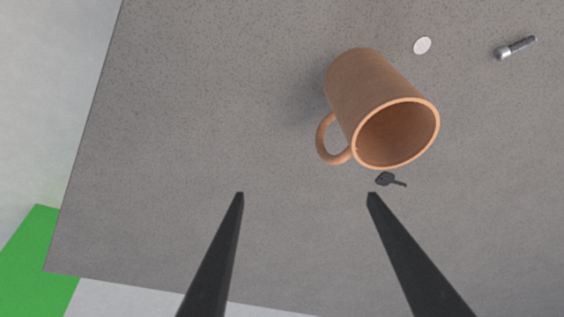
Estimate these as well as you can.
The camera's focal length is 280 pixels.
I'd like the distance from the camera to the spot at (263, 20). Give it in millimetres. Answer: 269 millimetres
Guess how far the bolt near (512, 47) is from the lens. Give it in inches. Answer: 12.0 inches
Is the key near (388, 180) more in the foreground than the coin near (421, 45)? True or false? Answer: false
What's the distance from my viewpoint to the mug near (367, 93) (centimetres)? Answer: 23.3 centimetres
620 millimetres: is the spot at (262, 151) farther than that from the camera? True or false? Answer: false
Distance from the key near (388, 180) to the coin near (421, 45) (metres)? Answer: 0.206 metres
